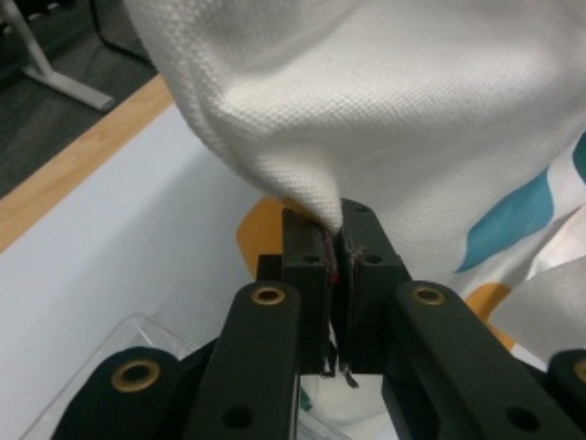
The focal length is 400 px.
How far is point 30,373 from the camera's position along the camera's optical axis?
268 millimetres

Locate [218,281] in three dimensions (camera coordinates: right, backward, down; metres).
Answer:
(-0.057, -0.306, 0.047)

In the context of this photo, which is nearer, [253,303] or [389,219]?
[253,303]

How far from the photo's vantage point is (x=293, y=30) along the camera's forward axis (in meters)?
0.083

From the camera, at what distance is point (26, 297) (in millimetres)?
304

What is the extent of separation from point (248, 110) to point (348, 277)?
40mm

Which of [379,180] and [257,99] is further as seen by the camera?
[379,180]

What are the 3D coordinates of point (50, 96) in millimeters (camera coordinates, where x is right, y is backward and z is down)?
(-941, -1519, -480)

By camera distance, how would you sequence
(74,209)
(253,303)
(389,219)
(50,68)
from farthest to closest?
(50,68) → (74,209) → (389,219) → (253,303)

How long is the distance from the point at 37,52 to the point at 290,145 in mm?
1791

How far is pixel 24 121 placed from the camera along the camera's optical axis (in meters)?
1.432

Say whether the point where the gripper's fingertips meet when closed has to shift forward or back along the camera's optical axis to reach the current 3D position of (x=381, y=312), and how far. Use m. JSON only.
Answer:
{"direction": "back", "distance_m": 0.031}

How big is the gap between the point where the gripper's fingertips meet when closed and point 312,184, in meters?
0.026

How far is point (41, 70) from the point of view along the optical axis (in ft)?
4.982

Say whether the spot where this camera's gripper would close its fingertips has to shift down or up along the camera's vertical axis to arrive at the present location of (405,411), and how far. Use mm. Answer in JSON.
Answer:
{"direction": "down", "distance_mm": 28}

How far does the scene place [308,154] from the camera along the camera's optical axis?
92 millimetres

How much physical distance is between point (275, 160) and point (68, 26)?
2.253m

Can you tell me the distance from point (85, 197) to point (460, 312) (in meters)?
0.370

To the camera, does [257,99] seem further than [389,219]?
No

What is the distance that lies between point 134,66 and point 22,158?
23.03 inches

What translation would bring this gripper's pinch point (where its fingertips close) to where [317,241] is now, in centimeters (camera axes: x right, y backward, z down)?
(-0.2, 2.1, -0.3)

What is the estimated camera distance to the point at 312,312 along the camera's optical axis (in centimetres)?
8.2

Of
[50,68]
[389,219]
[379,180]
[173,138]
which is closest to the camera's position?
[379,180]

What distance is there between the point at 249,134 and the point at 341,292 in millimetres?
39

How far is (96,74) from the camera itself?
1.603 m

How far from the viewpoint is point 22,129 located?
1.408m

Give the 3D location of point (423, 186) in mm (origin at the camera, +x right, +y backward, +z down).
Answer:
(48, -148, -13)
